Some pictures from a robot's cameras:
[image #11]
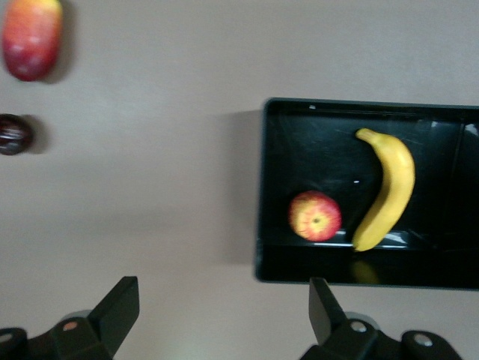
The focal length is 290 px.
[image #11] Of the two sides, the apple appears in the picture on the right.
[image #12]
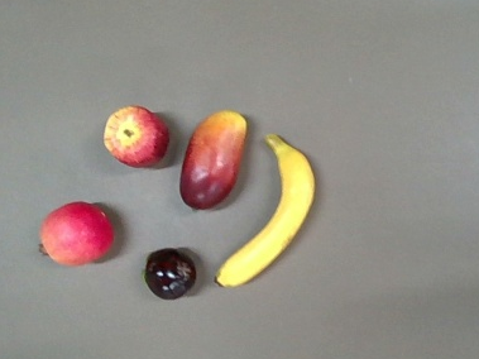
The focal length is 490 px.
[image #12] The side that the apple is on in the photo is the left.
